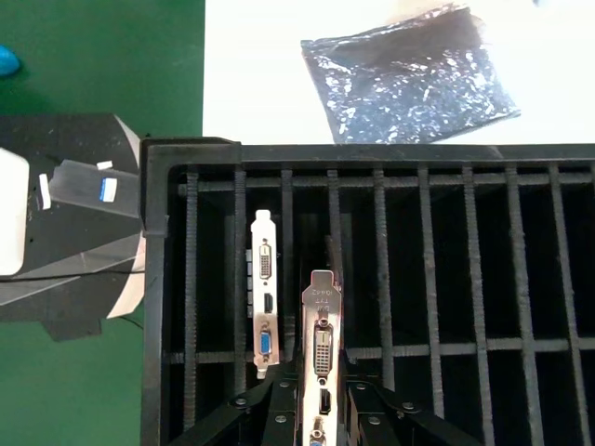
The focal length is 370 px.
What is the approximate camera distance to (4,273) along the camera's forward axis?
0.819 metres

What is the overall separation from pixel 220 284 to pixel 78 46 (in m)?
1.215

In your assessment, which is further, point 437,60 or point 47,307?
point 47,307

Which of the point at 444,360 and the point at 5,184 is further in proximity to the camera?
the point at 5,184

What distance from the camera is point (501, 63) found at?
0.450m

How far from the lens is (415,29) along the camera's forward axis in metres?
0.461

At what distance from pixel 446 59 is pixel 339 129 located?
16.4 cm

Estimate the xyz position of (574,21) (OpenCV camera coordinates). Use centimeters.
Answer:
(36.6, -27.2, 48.1)

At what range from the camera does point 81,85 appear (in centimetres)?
116.4

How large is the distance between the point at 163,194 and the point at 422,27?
0.393m

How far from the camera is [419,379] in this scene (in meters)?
0.315

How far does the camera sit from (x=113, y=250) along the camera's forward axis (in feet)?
2.832

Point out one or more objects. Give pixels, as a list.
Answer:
- graphics card [323, 349]

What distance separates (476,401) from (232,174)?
277 millimetres

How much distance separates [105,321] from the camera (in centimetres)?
106.1

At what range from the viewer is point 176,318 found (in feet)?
0.973

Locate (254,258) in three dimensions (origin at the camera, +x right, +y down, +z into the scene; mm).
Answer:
(-35, 26, 279)

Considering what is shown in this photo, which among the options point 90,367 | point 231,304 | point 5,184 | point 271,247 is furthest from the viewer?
point 90,367
